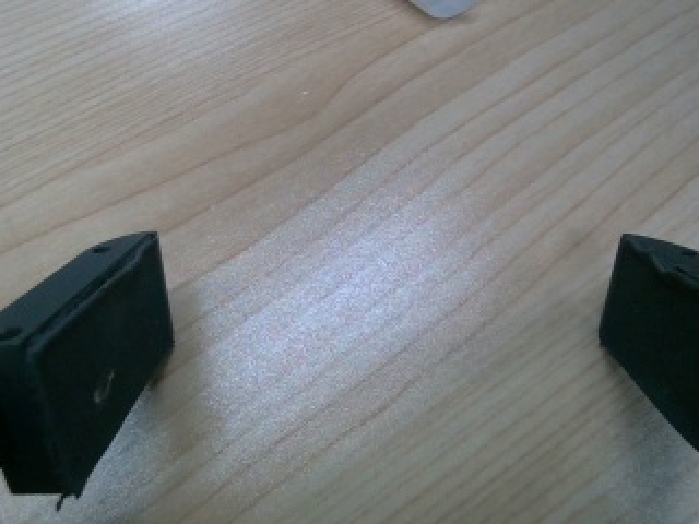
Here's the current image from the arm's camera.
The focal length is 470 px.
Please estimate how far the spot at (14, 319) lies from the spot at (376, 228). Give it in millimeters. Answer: 70 millimeters
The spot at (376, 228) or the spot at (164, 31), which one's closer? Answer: The spot at (376, 228)
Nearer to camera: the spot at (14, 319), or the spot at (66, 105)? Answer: The spot at (14, 319)
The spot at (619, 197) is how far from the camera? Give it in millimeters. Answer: 111 millimeters
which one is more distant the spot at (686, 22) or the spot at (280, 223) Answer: The spot at (686, 22)
